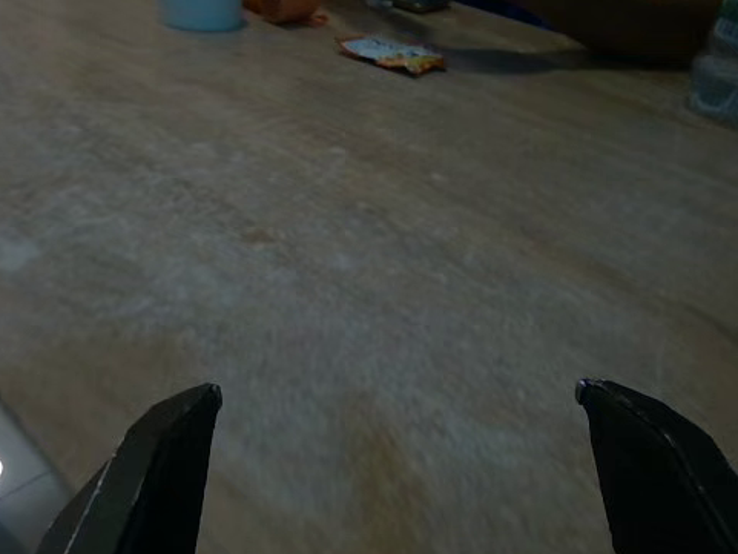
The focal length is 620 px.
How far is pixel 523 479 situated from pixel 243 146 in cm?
26.8

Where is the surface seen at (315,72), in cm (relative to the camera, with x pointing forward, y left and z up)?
(51.6, 4.6, 17.1)

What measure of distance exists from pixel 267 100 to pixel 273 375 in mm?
281

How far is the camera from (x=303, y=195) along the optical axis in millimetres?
346

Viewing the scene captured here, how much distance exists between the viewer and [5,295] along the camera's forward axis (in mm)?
248

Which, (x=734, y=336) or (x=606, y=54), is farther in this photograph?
(x=606, y=54)

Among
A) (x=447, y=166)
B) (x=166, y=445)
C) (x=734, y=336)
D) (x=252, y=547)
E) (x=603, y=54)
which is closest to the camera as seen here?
(x=166, y=445)

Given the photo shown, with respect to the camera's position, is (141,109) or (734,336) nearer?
(734,336)

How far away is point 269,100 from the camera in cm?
45.4

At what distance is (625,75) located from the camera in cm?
62.5

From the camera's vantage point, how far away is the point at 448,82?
539 millimetres

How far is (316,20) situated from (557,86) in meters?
0.258

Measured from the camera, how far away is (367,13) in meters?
0.708

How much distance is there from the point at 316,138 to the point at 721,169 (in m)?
0.293

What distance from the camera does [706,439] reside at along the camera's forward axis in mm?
85

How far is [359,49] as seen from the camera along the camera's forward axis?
563 mm

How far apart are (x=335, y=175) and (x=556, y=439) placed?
0.208 metres

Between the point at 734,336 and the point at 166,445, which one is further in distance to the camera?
the point at 734,336

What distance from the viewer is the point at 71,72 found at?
0.452 m

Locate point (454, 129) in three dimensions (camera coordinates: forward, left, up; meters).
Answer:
(0.453, -0.062, 0.107)

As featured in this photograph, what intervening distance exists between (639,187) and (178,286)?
30.4cm

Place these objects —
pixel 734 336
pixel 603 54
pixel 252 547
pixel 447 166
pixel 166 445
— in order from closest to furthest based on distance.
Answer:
pixel 166 445
pixel 252 547
pixel 734 336
pixel 447 166
pixel 603 54

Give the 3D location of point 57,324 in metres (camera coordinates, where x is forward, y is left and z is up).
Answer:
(0.238, 0.124, -0.019)
